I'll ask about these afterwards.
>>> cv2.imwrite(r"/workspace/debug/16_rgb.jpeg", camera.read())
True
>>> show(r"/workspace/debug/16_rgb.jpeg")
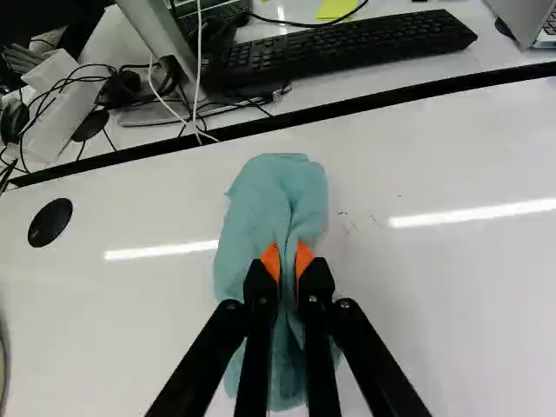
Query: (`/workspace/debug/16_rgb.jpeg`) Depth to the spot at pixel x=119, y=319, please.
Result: The estimated depth of the spot at pixel x=119, y=319 from the camera is 9.7 in.
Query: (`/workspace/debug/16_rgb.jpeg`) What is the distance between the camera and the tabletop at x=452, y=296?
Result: From the lens, the tabletop at x=452, y=296 is about 7.8 in away.
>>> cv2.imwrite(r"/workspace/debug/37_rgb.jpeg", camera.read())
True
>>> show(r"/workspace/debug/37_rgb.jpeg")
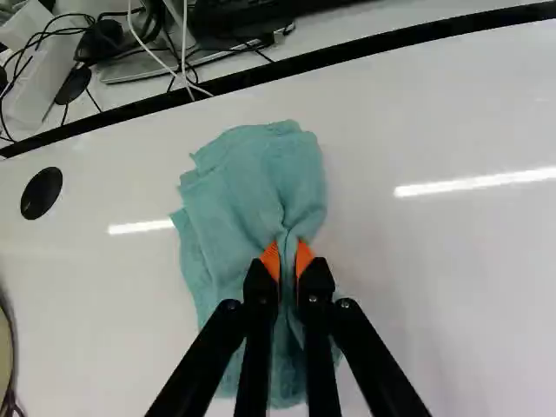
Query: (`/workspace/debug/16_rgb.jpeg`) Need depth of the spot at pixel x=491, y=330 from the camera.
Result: Measured from the camera, the spot at pixel x=491, y=330 is 7.1 in away.
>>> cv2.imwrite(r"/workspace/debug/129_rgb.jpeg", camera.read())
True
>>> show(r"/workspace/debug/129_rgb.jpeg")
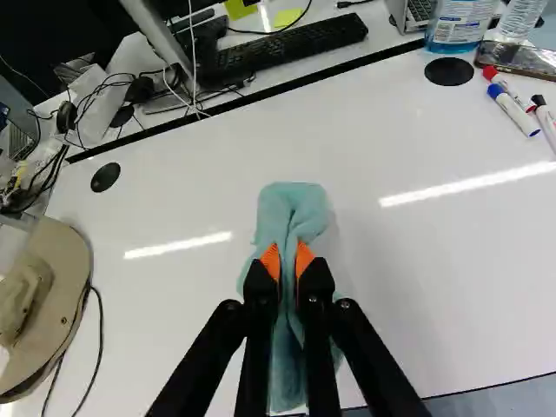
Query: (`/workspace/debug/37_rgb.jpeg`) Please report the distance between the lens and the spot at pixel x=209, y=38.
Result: The spot at pixel x=209, y=38 has a depth from the camera of 12.3 in.
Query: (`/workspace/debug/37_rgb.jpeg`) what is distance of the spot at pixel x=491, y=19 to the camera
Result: From the lens, the spot at pixel x=491, y=19 is about 9.9 in away.
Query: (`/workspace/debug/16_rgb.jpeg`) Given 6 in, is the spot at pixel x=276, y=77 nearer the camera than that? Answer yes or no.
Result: No.
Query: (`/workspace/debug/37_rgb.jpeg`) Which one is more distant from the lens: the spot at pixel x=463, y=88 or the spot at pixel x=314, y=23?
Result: Looking at the spot at pixel x=463, y=88 and the spot at pixel x=314, y=23, the one further back is the spot at pixel x=314, y=23.
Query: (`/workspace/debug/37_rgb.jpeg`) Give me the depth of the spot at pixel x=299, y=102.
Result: The spot at pixel x=299, y=102 sits 10.5 in from the camera.
